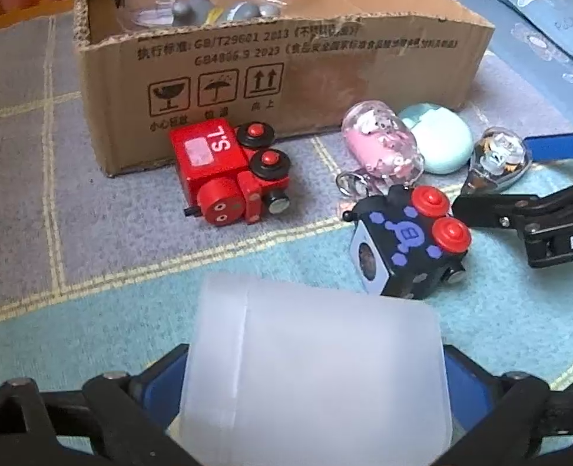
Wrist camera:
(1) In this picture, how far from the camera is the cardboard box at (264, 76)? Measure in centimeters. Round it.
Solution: 21 centimeters
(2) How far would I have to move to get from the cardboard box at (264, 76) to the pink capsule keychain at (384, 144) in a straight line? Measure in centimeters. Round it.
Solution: 7 centimeters
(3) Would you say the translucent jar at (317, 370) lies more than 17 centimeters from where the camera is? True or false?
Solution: false
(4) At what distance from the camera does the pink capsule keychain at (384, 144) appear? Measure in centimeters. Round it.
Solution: 23 centimeters
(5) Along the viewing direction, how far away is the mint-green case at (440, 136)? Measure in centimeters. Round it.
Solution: 24 centimeters
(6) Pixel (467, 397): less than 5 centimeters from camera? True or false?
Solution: false
